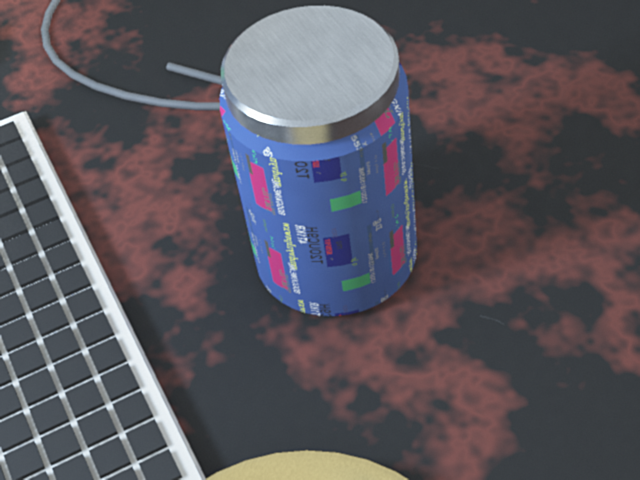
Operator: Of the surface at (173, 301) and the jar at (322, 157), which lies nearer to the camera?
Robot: The jar at (322, 157).
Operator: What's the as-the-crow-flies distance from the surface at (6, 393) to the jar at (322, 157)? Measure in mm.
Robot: 209 mm.
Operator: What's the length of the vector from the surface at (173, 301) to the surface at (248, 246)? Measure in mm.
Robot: 54 mm.
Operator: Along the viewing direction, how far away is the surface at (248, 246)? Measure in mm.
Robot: 632 mm.
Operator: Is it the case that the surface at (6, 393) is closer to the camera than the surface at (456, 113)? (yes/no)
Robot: Yes.
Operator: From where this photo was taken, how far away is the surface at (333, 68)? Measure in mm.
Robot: 505 mm.
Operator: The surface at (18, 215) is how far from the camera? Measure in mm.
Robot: 643 mm.
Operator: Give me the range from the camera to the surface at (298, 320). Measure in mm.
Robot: 596 mm.
